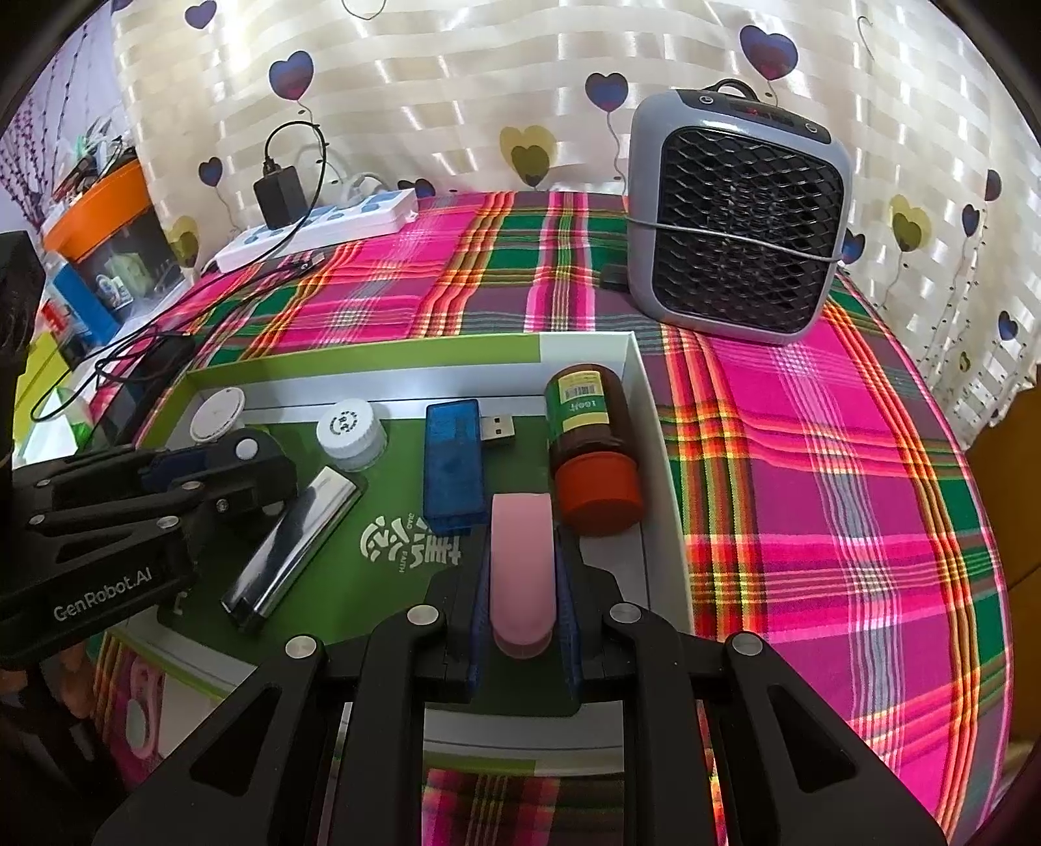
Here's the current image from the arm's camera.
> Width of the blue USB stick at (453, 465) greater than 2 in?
Nope.
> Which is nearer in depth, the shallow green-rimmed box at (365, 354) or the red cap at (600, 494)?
The red cap.
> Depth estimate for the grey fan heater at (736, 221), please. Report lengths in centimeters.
14.5 cm.
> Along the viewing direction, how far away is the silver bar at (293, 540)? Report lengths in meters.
0.131 m.
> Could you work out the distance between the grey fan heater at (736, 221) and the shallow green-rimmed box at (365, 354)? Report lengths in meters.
0.180 m.
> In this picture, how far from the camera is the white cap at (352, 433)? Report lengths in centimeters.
15.0 cm.
